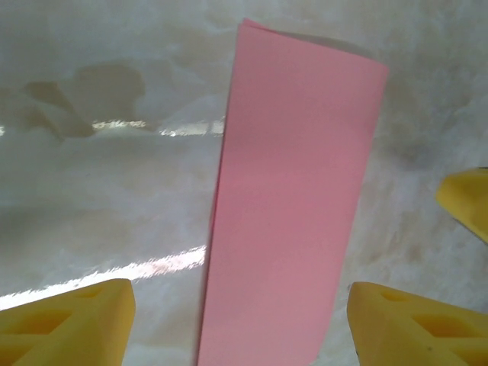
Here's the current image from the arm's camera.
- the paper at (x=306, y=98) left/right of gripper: Right.
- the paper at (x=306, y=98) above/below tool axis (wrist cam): Up: 4.2 centimetres.
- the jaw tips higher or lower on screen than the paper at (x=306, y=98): Lower.
